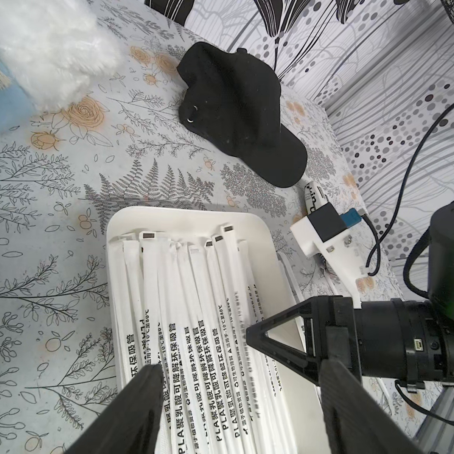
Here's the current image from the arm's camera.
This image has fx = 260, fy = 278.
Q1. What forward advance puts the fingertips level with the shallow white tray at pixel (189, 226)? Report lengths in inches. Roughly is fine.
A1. roughly 7 inches

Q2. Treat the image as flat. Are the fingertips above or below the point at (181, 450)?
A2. above

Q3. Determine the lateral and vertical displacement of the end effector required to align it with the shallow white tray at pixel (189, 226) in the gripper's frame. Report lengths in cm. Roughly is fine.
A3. 5 centimeters left; 3 centimeters down

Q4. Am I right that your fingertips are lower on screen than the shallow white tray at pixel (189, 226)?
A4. yes

